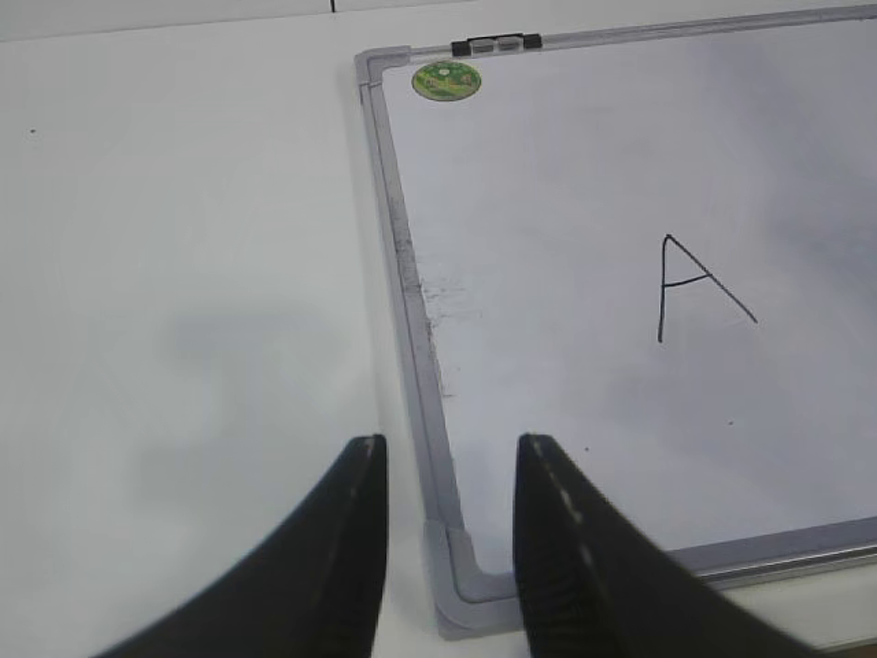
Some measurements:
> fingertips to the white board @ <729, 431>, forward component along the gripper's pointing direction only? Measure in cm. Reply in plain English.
Around 19.9 cm forward.
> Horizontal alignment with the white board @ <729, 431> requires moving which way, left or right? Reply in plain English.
Right, that's it.
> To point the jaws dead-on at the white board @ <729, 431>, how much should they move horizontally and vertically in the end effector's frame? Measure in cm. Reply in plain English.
It's 14.3 cm right and 10.6 cm down in the gripper's frame.
